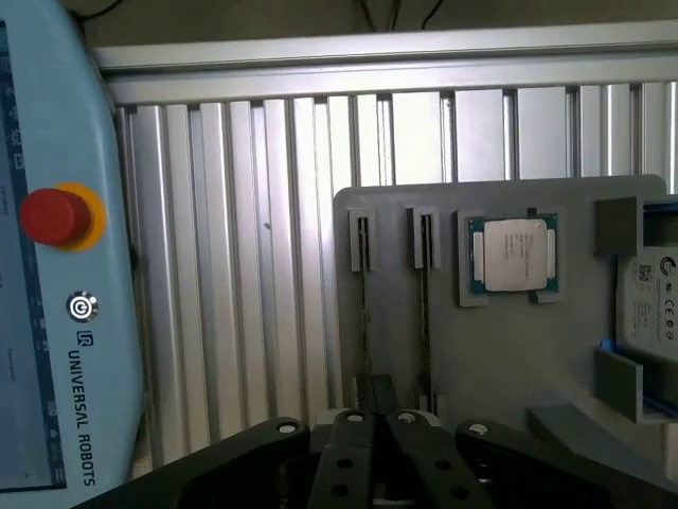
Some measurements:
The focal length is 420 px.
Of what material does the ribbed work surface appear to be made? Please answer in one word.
Metal
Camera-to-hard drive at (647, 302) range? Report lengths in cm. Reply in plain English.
That's 22.9 cm.
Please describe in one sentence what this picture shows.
A black robotic gripper is positioned over a grey fixture holding computer components on a ribbed metal surface, with a light blue Universal Robots control panel to the left.
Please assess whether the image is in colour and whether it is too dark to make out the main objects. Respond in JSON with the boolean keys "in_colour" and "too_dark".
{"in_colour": true, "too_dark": false}
